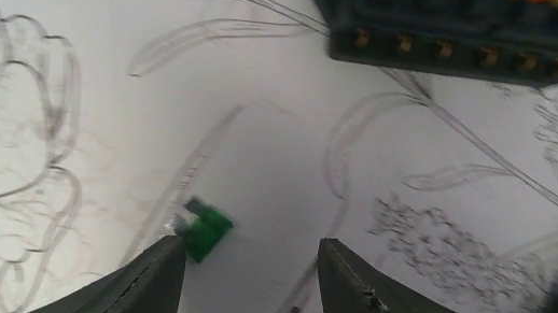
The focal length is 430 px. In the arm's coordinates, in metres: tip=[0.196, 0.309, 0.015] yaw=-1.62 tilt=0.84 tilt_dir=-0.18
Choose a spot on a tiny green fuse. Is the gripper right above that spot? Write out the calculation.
Tiny green fuse: at (203, 233)
Going straight down, the gripper lands at: (239, 243)
Error right in the picture ≈ -0.013 m
Error up in the picture ≈ 0.004 m
Picture right, in the arm's axes = (cos(yaw), sin(yaw)) = (cos(-1.62), sin(-1.62)) = (-0.049, -0.999)
Picture up, in the arm's axes = (-sin(yaw), cos(yaw)) = (0.999, -0.049)
Move = error right * picture right + error up * picture up = -0.013 * (-0.049, -0.999) + 0.004 * (0.999, -0.049) = (0.005, 0.013) m
Goal = tip + move = (0.196, 0.309) + (0.005, 0.013) = (0.201, 0.322) m
Length of the move = sqrt(0.005^2 + 0.013^2) = 0.014 m
Lined up (within 0.02 m)? 0.014 < 0.02, so yes
